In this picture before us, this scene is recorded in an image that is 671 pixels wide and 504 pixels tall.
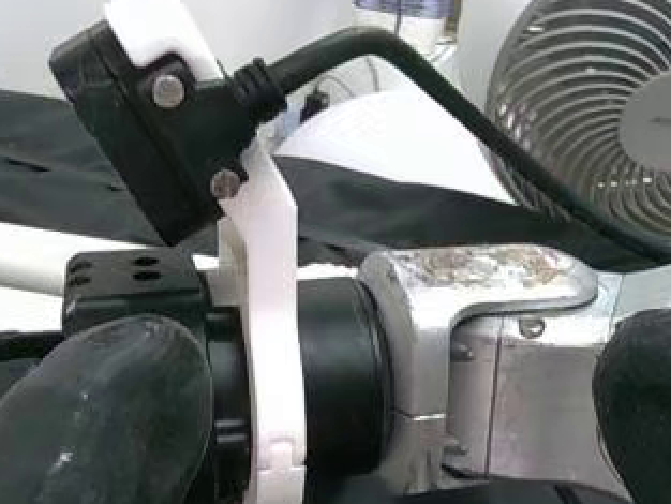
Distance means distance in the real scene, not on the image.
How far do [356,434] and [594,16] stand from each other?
39.7 cm

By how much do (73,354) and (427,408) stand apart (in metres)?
0.121

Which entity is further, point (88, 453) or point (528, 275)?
point (528, 275)

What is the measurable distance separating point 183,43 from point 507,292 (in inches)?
3.49

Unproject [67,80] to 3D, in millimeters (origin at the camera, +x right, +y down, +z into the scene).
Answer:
(-50, -32, 164)

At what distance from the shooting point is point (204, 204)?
0.174m

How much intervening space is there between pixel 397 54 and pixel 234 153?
65mm

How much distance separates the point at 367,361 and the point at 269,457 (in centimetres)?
3.3

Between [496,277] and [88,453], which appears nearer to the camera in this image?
[88,453]

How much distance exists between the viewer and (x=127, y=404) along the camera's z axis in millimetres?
77

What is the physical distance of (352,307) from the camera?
0.665 ft

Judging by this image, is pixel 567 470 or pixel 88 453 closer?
pixel 88 453

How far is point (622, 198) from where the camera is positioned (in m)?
0.602

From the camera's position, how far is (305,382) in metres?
0.190

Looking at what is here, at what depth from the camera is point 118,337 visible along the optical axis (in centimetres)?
9.1

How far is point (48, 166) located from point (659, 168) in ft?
1.277

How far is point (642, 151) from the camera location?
0.578 metres

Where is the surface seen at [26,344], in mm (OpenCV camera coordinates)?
(-64, 19, 180)

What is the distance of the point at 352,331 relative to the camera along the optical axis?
198 mm

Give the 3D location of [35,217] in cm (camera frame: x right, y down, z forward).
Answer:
(-15.5, -1.7, 45.2)

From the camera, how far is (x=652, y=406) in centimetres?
8.9
